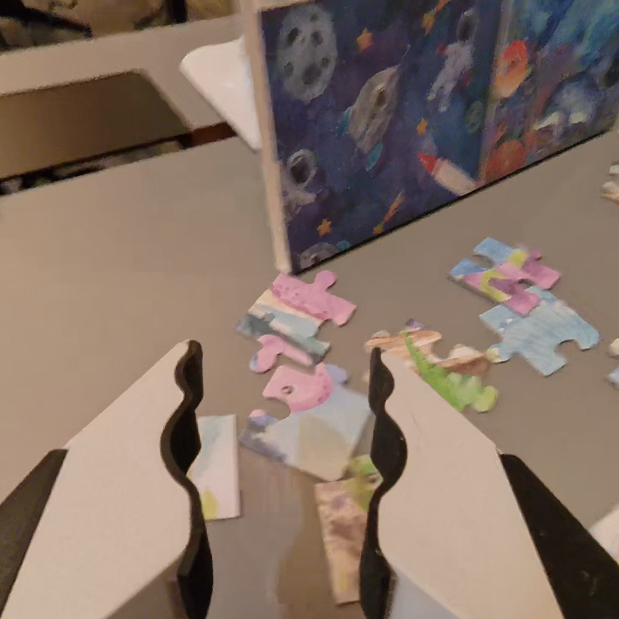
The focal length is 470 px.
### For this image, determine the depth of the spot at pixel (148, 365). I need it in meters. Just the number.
0.213

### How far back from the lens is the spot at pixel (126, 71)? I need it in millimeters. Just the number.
398

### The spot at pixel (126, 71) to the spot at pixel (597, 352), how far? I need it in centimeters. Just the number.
38.3

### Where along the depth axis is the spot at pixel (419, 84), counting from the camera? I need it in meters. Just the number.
0.262

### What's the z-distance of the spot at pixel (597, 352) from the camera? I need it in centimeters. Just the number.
24.4

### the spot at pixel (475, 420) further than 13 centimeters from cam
yes

